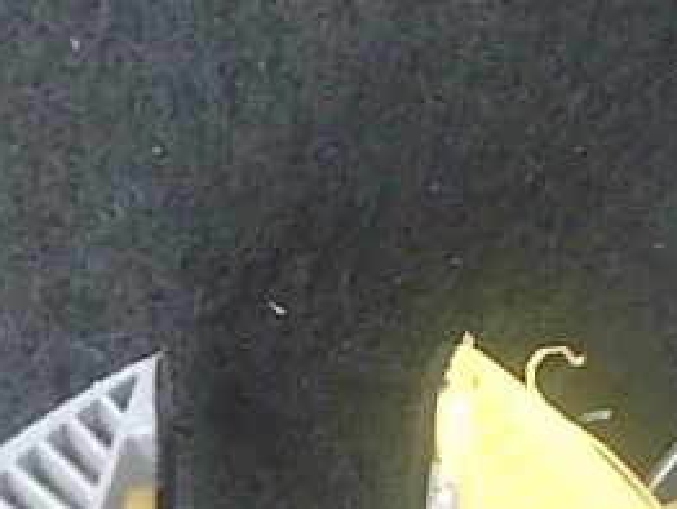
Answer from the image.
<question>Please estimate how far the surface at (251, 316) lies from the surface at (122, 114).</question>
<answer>1.0 in.</answer>
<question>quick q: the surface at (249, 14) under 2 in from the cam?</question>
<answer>No.</answer>
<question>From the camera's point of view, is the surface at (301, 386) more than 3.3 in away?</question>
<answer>Yes.</answer>
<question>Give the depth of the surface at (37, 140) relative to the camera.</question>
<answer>4.9 in.</answer>
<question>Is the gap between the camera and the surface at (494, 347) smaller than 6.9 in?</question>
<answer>Yes.</answer>
